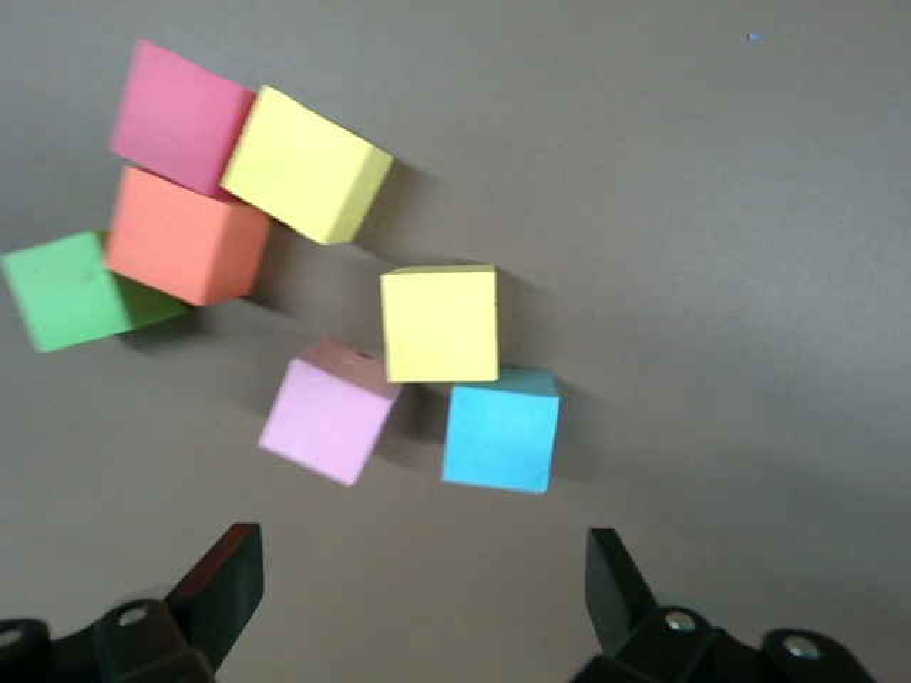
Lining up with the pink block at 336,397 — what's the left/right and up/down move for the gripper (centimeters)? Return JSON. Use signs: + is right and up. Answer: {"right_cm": -6.0, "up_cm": 2.0}
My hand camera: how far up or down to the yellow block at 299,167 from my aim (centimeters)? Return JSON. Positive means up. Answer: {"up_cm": 14.6}
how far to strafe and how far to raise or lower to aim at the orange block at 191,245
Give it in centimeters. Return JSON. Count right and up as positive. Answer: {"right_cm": -13.7, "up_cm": 10.6}
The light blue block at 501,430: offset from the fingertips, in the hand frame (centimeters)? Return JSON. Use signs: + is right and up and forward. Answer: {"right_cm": 3.4, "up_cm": 0.2, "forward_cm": 15.1}
